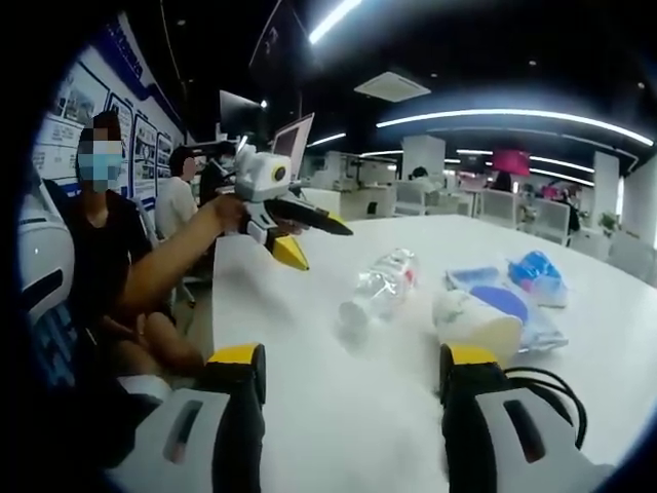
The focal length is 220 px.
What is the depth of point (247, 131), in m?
1.33
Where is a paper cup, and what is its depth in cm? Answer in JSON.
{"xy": [464, 320], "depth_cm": 15.1}
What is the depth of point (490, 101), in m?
2.44
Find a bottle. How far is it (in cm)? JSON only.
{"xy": [384, 285], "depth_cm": 24.2}
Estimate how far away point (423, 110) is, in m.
3.62
